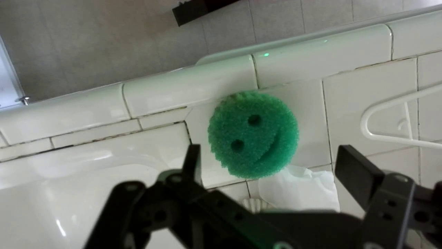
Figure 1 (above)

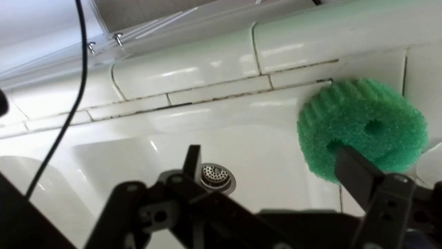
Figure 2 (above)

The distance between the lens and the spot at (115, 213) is 92 millimetres.
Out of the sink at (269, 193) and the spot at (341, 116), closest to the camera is the spot at (341, 116).
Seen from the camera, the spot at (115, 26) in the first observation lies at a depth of 1159 millimetres.
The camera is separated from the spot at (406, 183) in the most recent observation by 112 millimetres.
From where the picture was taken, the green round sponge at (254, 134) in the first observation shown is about 270 millimetres away.
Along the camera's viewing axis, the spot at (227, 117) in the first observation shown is 266 millimetres out.
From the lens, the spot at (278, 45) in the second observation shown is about 224 millimetres away.
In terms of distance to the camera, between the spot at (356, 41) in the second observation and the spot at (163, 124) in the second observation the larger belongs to the spot at (163, 124) in the second observation.
